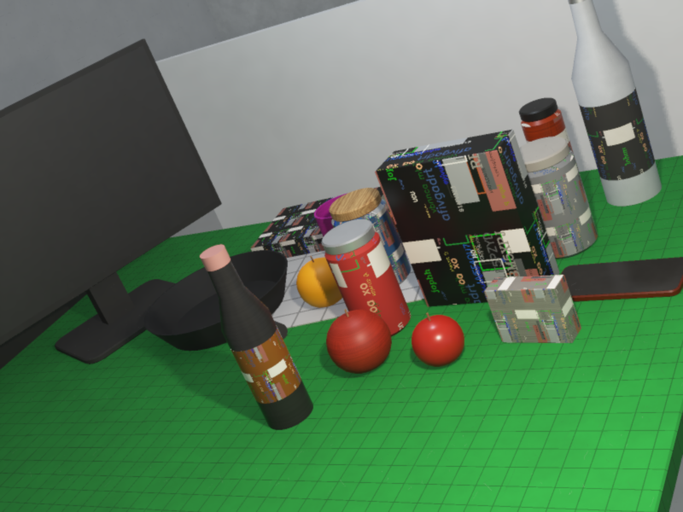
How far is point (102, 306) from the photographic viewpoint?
1.608 meters

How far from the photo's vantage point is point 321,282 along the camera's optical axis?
1.341 metres

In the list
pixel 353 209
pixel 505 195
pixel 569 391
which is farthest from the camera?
pixel 353 209

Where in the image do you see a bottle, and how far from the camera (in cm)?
(257, 346), 109.0 cm

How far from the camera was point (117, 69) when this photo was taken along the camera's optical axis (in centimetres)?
157.3

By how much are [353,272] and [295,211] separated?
526 mm

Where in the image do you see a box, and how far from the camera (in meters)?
(533, 309), 1.073 meters

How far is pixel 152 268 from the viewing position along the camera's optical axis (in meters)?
1.820

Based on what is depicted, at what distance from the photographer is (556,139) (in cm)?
122.9

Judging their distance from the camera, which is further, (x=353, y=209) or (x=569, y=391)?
(x=353, y=209)

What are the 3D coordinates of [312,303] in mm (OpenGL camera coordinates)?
(-41, -67, -1359)

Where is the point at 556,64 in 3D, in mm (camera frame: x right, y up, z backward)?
(372, 332, -1662)

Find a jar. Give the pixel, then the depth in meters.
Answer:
[559, 195], 1.205 meters

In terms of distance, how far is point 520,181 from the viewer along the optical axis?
1.142 metres

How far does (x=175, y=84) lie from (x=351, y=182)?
1.436ft

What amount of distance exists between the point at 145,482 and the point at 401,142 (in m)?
0.953

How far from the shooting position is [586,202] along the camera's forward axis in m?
1.235

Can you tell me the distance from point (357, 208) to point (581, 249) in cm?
30.2

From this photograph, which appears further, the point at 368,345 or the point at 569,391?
the point at 368,345

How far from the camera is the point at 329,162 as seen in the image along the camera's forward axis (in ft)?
6.508
